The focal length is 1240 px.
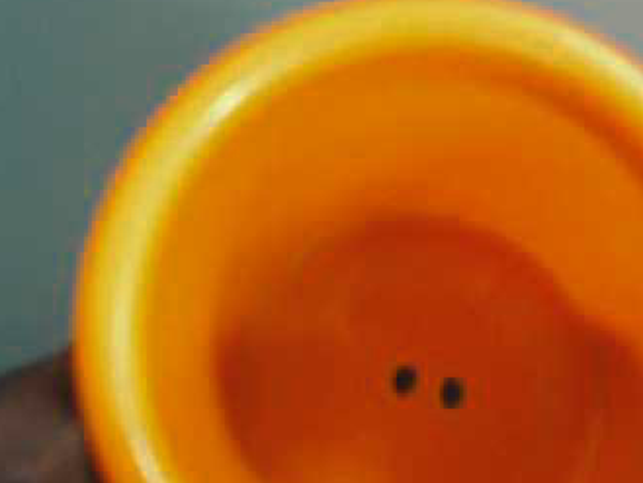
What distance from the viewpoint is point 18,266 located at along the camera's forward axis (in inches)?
6.94

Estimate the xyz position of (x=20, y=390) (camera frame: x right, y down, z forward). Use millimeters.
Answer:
(-25, 12, 103)

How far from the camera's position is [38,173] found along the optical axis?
7.09 inches

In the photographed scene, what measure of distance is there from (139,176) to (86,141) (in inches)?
3.29

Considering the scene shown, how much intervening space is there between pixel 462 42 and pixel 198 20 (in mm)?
91

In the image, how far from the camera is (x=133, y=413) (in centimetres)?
9.6

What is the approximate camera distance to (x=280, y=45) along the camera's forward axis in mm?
103

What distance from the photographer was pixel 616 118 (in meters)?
0.10

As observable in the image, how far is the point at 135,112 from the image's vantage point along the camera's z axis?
7.20 inches

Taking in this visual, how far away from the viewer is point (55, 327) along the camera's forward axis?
17.4cm

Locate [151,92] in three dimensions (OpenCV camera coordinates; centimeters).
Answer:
(-2.5, -2.2, 18.4)

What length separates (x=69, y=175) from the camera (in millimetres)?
180

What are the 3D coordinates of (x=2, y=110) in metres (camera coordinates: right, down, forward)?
(-0.046, -0.019, 0.182)

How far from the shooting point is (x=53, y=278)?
17.6 centimetres
